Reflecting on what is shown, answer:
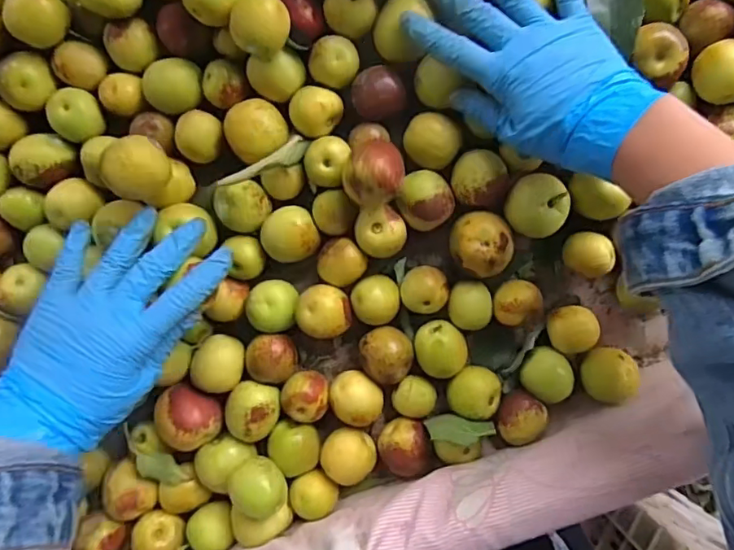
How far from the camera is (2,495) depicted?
0.884ft

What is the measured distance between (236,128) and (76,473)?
0.221 m

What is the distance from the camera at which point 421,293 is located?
375 millimetres

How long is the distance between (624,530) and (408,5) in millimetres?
829

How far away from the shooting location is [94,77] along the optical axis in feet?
1.219

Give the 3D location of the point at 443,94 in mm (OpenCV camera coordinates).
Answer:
(51, -120, 353)

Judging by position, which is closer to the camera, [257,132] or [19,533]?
[19,533]

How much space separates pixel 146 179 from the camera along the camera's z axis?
34.0cm

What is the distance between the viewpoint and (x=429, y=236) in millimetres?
390

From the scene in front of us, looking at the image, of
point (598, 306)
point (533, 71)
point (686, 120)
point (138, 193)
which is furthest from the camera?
point (598, 306)

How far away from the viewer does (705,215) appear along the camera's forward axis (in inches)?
9.24

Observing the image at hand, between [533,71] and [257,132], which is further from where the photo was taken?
[257,132]

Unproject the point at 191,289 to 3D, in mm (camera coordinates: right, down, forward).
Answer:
(-105, 8, 337)

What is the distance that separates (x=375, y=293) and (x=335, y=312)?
0.030m

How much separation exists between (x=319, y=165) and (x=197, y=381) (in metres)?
0.171

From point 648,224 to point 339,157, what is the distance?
194mm

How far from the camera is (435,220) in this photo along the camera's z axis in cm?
36.3

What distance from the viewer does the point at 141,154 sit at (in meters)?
0.332

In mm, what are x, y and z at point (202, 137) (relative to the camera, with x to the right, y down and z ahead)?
(-109, -93, 366)

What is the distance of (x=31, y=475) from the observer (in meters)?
0.282

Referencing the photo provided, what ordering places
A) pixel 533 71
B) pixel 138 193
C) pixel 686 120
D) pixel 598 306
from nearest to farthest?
1. pixel 686 120
2. pixel 533 71
3. pixel 138 193
4. pixel 598 306

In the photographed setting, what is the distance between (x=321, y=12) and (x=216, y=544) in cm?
37.0

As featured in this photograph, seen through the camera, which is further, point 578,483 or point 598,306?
point 598,306
